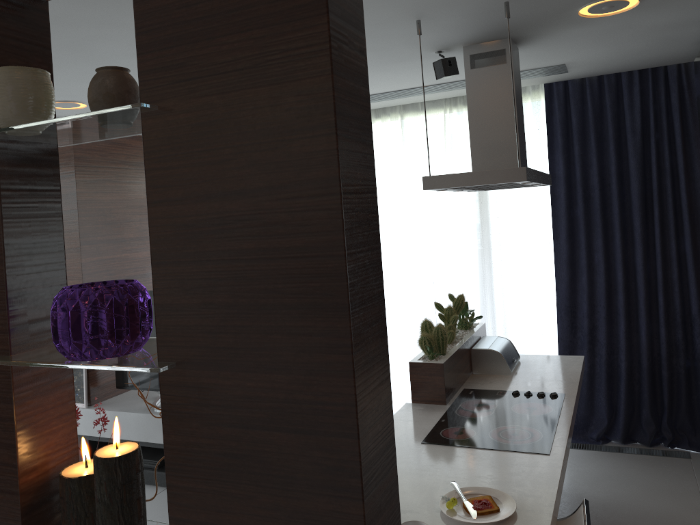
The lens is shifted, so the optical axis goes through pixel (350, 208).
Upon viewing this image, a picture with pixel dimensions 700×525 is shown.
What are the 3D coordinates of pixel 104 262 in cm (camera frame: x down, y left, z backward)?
(40, 182, -446)

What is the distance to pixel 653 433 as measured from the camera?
13.4 ft

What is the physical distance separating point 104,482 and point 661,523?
10.7 feet

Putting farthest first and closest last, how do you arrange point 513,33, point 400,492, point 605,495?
point 605,495
point 513,33
point 400,492

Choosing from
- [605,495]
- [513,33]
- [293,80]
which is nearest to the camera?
[293,80]

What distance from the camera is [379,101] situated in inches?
177

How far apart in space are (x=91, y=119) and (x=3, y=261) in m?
0.27

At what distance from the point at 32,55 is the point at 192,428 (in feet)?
2.07

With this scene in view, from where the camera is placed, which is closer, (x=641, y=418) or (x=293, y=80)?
(x=293, y=80)

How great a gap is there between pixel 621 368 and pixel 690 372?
1.41ft

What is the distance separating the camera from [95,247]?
4.40 metres

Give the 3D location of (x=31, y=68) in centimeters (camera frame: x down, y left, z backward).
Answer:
(-20, 45, -85)

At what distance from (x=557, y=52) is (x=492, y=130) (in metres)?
0.75

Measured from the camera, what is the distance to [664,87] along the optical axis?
4.03 metres

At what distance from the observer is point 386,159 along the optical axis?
16.0 feet

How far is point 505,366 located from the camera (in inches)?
132

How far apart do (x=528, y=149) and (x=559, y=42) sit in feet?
4.30

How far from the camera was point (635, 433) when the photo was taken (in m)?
4.17

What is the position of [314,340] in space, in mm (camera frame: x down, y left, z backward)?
(148, 40, -679)

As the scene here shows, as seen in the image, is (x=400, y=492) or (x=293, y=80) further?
(x=400, y=492)

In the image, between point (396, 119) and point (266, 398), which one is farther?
point (396, 119)

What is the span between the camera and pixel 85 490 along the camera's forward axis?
0.87m

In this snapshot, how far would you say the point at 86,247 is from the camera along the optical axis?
4325 millimetres
